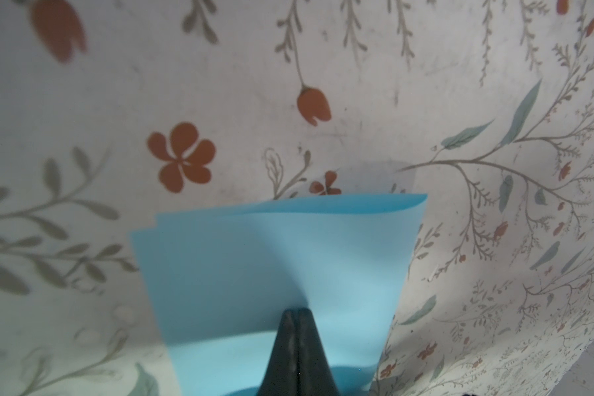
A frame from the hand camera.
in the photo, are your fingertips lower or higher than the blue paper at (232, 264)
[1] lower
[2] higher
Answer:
[1]
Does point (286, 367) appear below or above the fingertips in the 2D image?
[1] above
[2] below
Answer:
[2]
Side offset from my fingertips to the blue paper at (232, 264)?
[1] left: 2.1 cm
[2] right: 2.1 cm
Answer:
[1]
